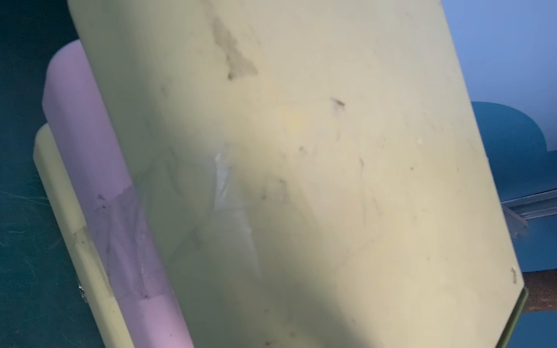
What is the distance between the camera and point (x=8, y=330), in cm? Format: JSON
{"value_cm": 19.3}
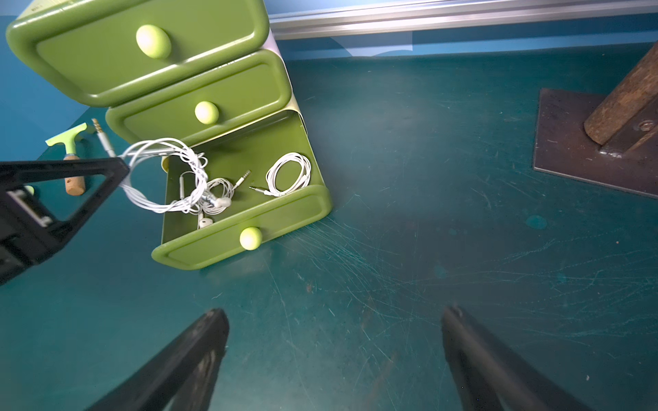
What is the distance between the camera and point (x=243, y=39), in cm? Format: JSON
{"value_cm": 22.1}
